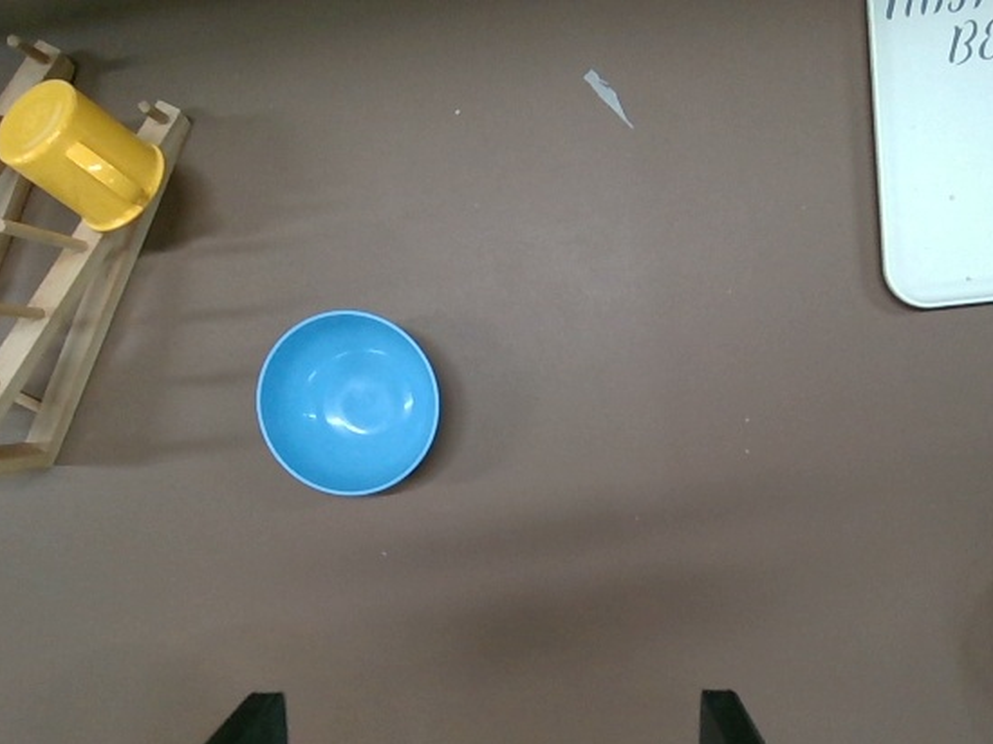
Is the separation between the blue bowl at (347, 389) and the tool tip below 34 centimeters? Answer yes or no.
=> no
